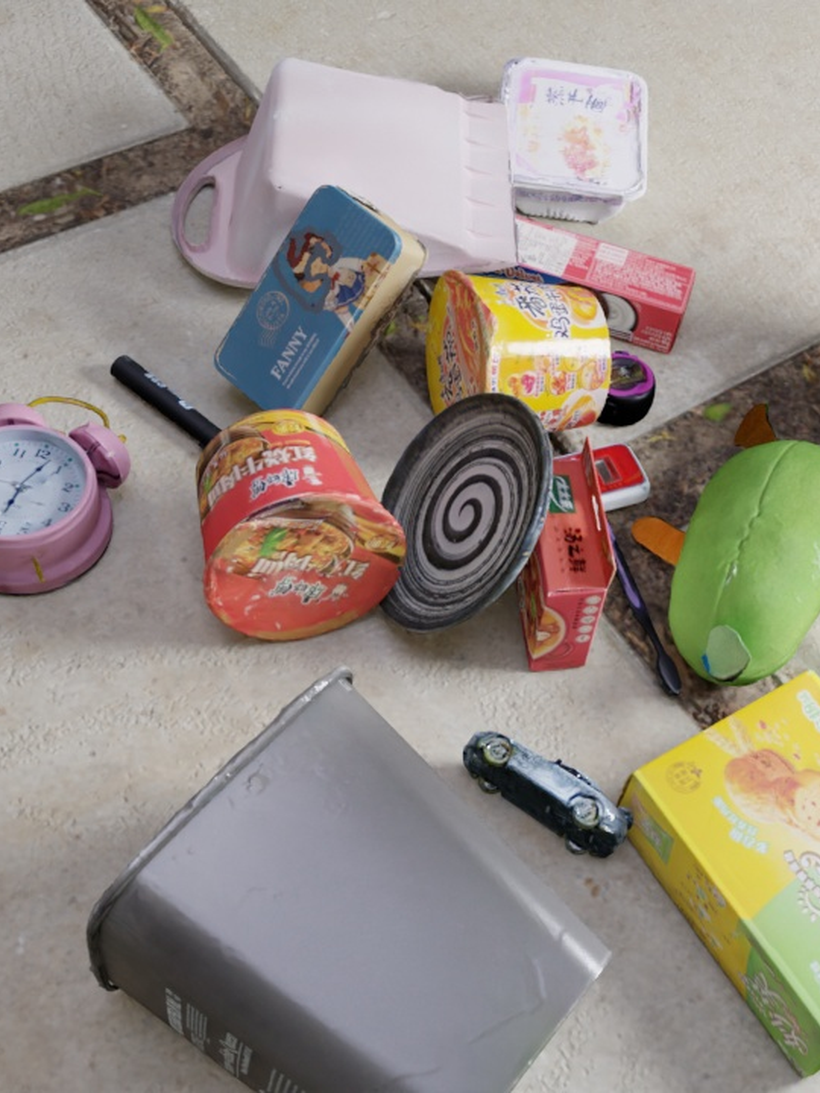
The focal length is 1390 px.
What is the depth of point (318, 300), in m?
1.026
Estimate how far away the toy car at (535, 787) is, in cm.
90.7
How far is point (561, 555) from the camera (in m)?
0.947
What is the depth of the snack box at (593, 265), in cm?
117.6
